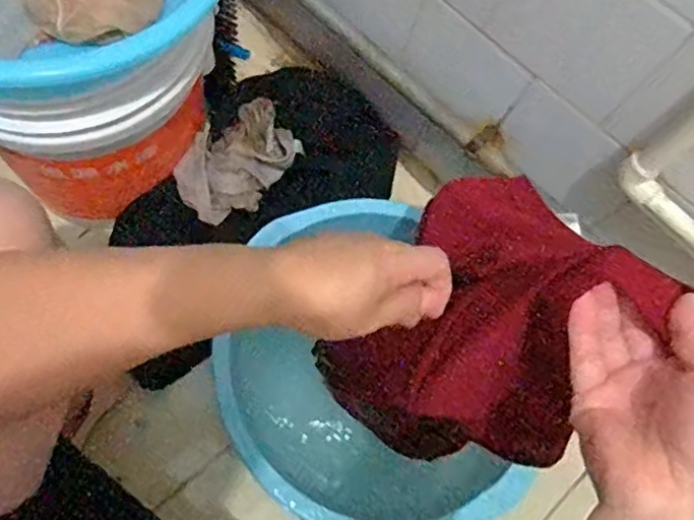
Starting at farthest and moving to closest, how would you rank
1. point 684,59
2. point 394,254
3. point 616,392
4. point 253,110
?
point 253,110, point 684,59, point 394,254, point 616,392

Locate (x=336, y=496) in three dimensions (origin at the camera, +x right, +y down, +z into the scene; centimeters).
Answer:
(-1.7, 23.5, 67.9)

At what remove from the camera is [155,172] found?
29.84 inches

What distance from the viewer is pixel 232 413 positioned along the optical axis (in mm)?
669

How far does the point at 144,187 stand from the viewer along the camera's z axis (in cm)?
76.1

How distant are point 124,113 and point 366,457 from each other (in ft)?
1.402

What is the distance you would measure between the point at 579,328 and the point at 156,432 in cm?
59.2

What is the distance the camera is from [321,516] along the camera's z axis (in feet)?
2.208

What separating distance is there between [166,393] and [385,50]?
53.0 cm

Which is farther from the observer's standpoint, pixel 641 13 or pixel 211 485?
pixel 211 485

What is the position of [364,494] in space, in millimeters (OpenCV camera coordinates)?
(10, 232, 682)

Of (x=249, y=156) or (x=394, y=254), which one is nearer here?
(x=394, y=254)

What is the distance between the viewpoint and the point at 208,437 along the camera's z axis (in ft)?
2.605

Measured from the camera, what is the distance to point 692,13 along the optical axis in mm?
505

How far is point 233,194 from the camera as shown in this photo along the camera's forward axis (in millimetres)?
761

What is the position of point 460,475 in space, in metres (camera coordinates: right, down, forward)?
(0.105, 0.210, 0.686)

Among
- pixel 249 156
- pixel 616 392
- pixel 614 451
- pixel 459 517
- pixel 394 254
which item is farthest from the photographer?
pixel 249 156

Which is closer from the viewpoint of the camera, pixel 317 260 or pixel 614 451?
pixel 614 451

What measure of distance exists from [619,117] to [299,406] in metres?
0.425

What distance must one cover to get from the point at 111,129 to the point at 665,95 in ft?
1.615

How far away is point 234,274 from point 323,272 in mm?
54

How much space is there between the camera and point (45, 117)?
0.513m

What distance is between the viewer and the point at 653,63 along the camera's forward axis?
0.557 metres
